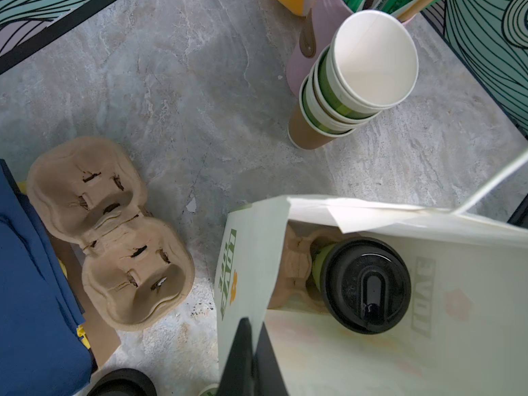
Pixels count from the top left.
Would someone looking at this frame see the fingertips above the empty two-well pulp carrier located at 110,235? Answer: no
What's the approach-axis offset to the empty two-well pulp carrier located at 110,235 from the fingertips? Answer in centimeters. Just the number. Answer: 15.3
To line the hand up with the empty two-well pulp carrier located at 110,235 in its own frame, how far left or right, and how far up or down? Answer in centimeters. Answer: 15.2 to the left, 6.3 down
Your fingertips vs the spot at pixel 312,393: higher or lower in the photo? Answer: higher
